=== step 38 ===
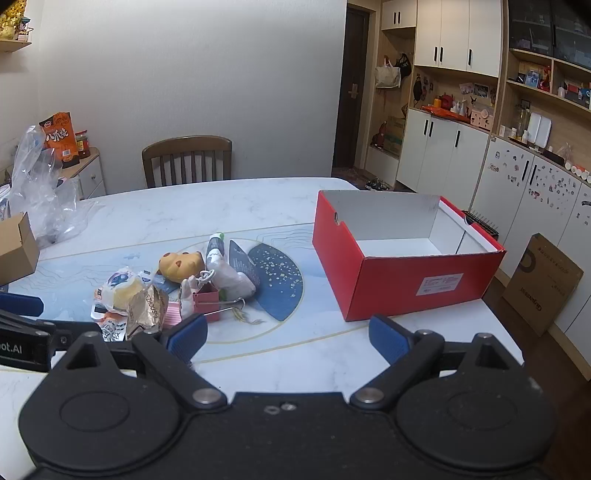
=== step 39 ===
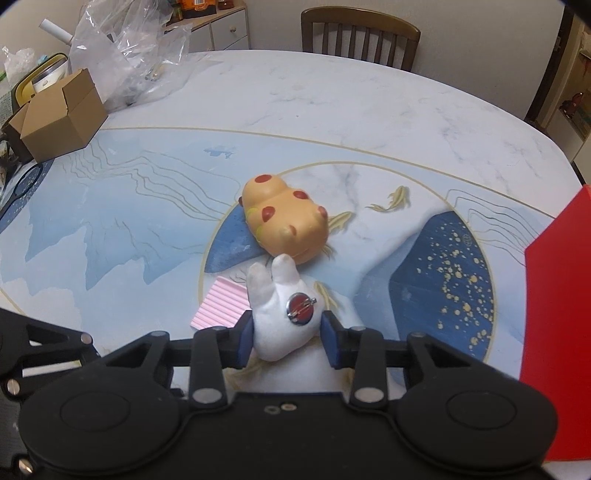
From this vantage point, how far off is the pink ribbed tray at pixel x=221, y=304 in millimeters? 188 millimeters
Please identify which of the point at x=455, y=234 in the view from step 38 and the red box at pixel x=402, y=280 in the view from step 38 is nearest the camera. the red box at pixel x=402, y=280 in the view from step 38
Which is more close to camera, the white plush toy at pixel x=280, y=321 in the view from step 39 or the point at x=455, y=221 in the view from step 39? the white plush toy at pixel x=280, y=321 in the view from step 39
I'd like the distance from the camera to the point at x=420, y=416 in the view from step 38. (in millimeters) 46 millimeters
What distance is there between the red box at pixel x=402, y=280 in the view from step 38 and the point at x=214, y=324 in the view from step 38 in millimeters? 247 millimeters
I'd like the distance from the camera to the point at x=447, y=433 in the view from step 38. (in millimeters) 39 millimeters
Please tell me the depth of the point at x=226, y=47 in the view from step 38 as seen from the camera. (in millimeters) 1002 millimeters
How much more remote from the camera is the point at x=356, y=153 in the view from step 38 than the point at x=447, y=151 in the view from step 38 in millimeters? 1157 millimeters
